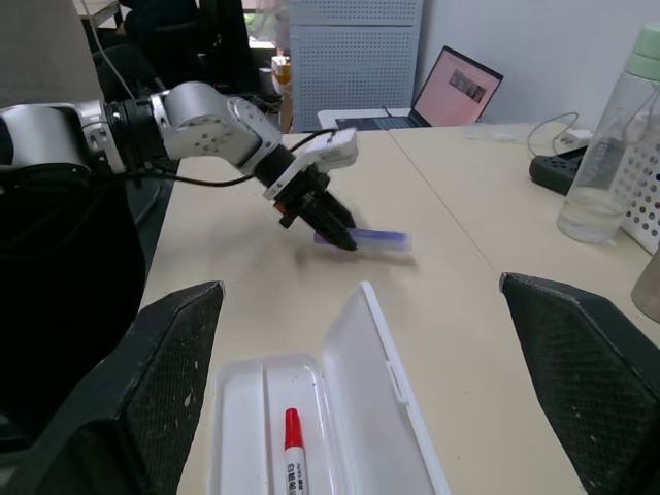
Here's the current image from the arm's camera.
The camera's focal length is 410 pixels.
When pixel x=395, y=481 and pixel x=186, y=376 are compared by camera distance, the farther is pixel x=395, y=481.
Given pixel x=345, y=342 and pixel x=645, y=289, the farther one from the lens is pixel x=645, y=289.
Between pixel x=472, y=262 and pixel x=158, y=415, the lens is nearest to pixel x=158, y=415.
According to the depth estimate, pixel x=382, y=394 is two hundred forty-one millimetres from the camera.
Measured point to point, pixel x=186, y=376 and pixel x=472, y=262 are four hundred thirty-six millimetres apart.
